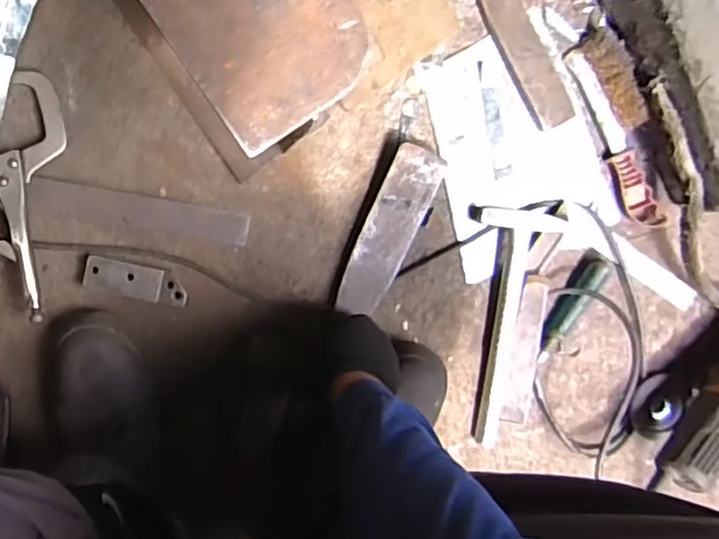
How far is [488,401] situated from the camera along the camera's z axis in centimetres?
76.8

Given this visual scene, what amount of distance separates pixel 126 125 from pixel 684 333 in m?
0.722

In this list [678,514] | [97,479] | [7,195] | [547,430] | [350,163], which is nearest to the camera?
[678,514]

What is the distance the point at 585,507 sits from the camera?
1.618 feet

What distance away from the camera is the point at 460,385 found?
775mm

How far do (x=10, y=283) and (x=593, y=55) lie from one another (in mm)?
708

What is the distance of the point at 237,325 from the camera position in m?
0.680

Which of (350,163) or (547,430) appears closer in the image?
(350,163)

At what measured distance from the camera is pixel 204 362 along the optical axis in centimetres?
67.6

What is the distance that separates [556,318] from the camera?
0.789 meters

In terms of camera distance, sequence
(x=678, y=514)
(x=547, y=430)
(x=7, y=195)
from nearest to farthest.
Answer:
(x=678, y=514) < (x=7, y=195) < (x=547, y=430)

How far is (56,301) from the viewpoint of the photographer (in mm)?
639

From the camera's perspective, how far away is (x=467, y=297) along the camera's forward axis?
766mm

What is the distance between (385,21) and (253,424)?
466 mm

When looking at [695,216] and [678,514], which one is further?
[695,216]

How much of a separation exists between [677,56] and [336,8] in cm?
42.3

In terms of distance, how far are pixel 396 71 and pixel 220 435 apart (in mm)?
451

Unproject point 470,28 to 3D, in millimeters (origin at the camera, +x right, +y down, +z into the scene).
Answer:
(118, -271, 729)

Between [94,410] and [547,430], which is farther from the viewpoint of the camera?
[547,430]

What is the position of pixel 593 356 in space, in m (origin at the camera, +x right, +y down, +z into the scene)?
(0.281, 0.110, 0.823)

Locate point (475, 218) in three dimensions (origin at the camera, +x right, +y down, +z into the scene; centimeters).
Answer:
(12.7, -5.8, 74.6)

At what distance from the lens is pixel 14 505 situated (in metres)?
0.408

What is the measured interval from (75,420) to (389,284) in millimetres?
381
